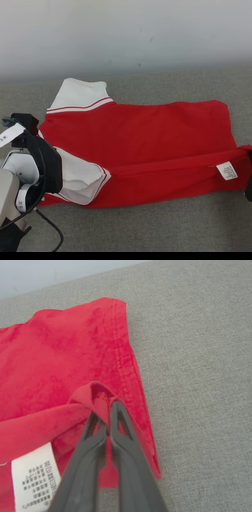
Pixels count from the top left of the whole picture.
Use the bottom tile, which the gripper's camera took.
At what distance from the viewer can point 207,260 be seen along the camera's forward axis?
31.9 cm

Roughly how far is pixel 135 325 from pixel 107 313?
0.131 ft

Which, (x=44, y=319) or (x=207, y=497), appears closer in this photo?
(x=207, y=497)

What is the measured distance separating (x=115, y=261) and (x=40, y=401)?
39.7cm

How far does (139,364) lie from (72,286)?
204 mm

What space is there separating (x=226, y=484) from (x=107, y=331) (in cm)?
18.2

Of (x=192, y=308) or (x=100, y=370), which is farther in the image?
(x=192, y=308)

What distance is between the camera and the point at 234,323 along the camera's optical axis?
0.799 feet

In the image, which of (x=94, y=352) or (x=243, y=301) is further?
(x=243, y=301)

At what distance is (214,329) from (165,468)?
163 mm

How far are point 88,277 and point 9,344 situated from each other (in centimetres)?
17.8

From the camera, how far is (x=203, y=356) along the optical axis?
0.225 metres

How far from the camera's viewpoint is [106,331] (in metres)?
0.229

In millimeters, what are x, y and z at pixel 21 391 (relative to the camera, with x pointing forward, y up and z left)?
(222, -6, 113)

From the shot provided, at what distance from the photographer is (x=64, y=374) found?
222 millimetres

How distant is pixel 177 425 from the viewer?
193mm

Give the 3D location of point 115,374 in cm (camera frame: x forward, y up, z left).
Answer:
(21.3, 1.1, 1.0)

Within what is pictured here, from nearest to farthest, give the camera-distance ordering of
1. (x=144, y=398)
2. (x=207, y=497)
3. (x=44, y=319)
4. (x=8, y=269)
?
(x=207, y=497)
(x=144, y=398)
(x=44, y=319)
(x=8, y=269)

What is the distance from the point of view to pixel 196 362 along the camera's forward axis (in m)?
0.222

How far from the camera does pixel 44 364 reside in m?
0.235

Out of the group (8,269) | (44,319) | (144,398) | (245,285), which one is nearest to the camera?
(144,398)

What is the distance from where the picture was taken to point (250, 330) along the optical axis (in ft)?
0.779

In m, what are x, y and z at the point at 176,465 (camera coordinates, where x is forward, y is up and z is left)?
(0.179, -0.068, -0.043)
